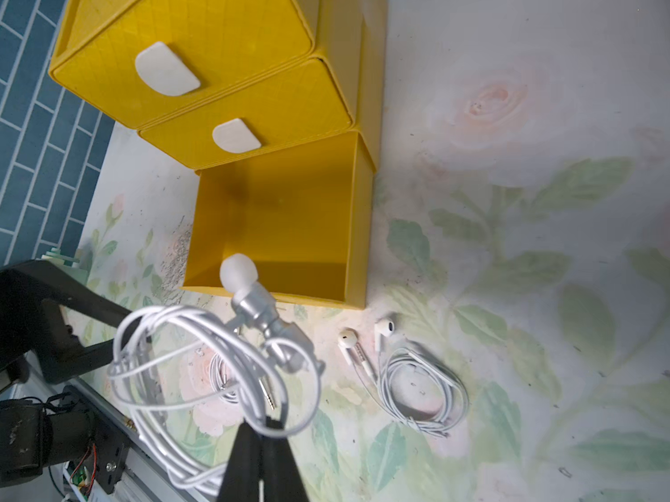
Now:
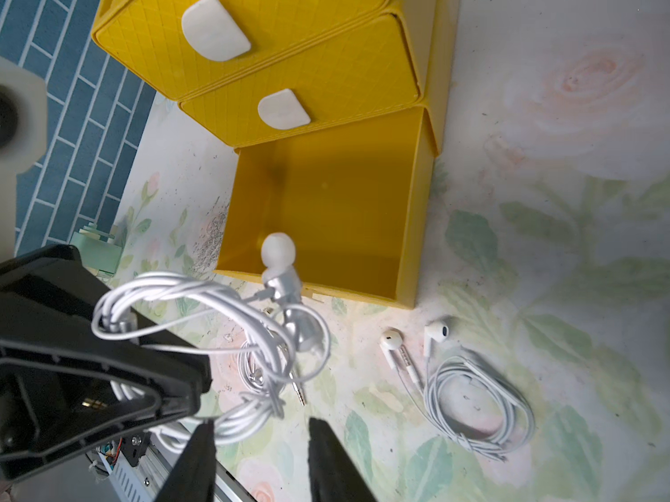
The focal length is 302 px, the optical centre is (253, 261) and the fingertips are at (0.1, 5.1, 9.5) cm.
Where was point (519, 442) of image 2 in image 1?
[457, 418]
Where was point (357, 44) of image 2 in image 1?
[293, 82]
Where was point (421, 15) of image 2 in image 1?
[346, 56]
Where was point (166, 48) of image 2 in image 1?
[122, 84]
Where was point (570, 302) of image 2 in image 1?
[488, 292]
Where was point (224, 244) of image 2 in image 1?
[190, 261]
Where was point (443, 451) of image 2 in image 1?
[397, 435]
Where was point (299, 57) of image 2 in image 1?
[245, 92]
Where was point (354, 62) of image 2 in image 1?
[293, 96]
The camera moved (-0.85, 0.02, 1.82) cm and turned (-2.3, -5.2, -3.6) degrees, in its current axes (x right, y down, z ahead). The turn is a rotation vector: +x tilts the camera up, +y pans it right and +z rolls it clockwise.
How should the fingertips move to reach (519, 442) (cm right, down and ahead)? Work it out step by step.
Same point in image 1: (457, 418)
Lens distortion: small
Corrected for the turn = (457, 418) rotated by (2.3, 5.2, 3.6) degrees = (484, 427)
Parallax in x = 484 - 519 = -35 px
Pixels from centre = 484 - 253 = 231 px
Depth = (focal length · move right - pixels from centre · move ahead) / parallax = (302 · (-0.85) - 231 · 1.82) / (-35) = (-256.7 - 420.42) / (-35) = -677.12 / (-35) = 19.3 cm
Right of the camera ≈ 17.1 cm
Down from the camera ≈ 10.9 cm
From the fingertips = (right, down, depth) - fingertips = (17.1, 10.9, 19.3) - (0.1, 5.1, 9.5) = (17.0, 5.8, 9.8) cm
Would the fingertips close on that exact spot? no
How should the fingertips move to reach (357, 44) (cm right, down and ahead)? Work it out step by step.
Same point in image 1: (293, 82)
Lens distortion: small
Corrected for the turn = (293, 82) rotated by (2.3, 5.2, 3.6) degrees = (335, 66)
Parallax in x = 335 - 357 = -22 px
Pixels from centre = 335 - 253 = 82 px
Depth = (focal length · move right - pixels from centre · move ahead) / parallax = (302 · (-0.85) - 82 · 1.82) / (-22) = (-256.7 - 149.24) / (-22) = -405.94 / (-22) = 18.5 cm
Right of the camera ≈ 6.4 cm
Down from the camera ≈ -12.4 cm
From the fingertips = (right, down, depth) - fingertips = (6.4, -12.4, 18.5) - (0.1, 5.1, 9.5) = (6.3, -17.5, 9.0) cm
Would the fingertips close on that exact spot? no
